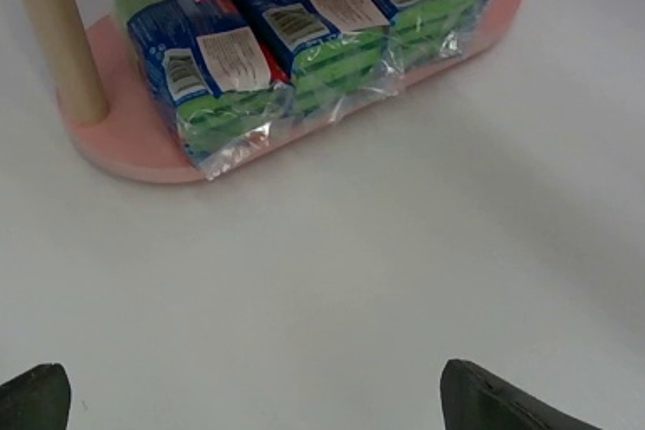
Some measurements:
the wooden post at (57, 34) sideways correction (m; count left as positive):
0.118
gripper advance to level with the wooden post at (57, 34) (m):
0.289
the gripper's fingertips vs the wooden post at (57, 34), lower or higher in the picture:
lower
